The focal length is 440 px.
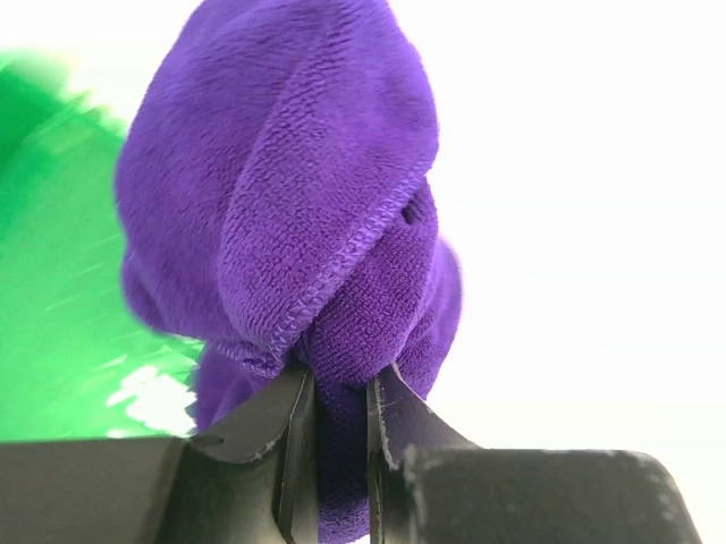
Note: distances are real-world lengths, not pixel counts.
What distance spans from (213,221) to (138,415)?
27.0cm

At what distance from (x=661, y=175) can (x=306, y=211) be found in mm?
468

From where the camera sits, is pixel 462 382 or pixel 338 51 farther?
pixel 462 382

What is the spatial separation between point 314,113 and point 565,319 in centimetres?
36.8

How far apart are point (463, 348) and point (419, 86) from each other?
0.996 ft

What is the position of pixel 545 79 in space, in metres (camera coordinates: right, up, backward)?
(0.166, 0.186, -0.417)

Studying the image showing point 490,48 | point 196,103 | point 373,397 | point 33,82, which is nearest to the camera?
point 373,397

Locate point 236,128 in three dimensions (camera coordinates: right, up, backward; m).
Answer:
(-0.035, 0.039, -0.116)

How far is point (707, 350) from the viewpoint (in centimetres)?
43.9

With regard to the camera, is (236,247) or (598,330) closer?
(236,247)

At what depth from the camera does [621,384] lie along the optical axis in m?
0.418

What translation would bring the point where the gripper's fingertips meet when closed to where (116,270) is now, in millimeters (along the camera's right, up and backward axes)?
(-178, 28, -173)

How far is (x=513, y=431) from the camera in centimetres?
39.4

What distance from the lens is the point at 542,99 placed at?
0.424m

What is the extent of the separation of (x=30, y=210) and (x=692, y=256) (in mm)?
585

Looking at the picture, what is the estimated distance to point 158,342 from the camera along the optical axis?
1.073 ft

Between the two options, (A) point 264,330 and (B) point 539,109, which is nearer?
(A) point 264,330

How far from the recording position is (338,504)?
0.390 ft

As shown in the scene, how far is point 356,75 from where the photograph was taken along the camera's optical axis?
0.114 metres

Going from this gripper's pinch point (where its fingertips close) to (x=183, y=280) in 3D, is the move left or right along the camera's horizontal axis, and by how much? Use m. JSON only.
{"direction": "left", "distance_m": 0.045}

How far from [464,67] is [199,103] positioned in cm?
35.3

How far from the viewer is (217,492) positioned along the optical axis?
0.048m

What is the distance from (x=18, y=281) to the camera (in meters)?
0.307

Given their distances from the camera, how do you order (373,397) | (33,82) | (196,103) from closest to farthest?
(373,397)
(196,103)
(33,82)

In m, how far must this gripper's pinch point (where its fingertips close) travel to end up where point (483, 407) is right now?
0.281

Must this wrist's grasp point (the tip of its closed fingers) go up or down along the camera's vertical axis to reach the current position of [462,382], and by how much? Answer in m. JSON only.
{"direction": "down", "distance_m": 0.070}

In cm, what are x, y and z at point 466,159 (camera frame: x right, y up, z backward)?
(8.8, 10.6, -40.3)
